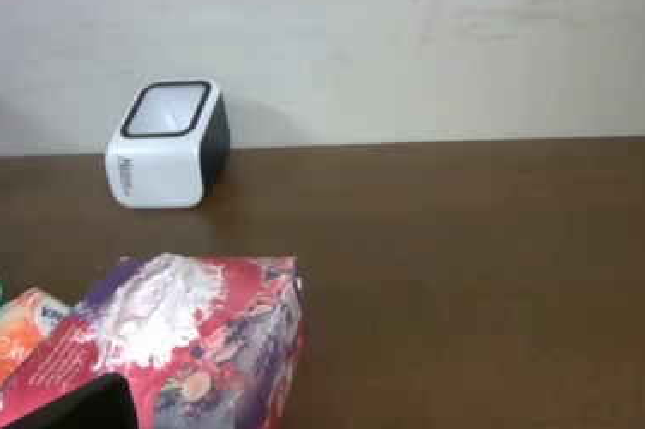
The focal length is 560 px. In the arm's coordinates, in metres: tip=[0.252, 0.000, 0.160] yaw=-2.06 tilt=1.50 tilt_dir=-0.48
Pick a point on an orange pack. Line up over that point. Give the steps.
Orange pack: pixel (33, 314)
Where the gripper would land: below the picture
Offset right in the picture ≈ -0.219 m
Offset up in the picture ≈ 0.176 m
Picture right, in the arm's axes = (cos(yaw), sin(yaw)) = (cos(-2.06), sin(-2.06)) = (-0.470, -0.883)
Picture up, in the arm's axes = (-sin(yaw), cos(yaw)) = (0.883, -0.470)
Move = offset right × picture right + offset up × picture up = -0.219 × (-0.470, -0.883) + 0.176 × (0.883, -0.470) = (0.258, 0.111) m
Target = tip + move = (0.252, 0.000) + (0.258, 0.111) = (0.510, 0.111) m
Distance to move = √(0.258² + 0.111²) = 0.281 m
Already lined up (within 0.02 m)? 0.281 ≥ 0.02, so no
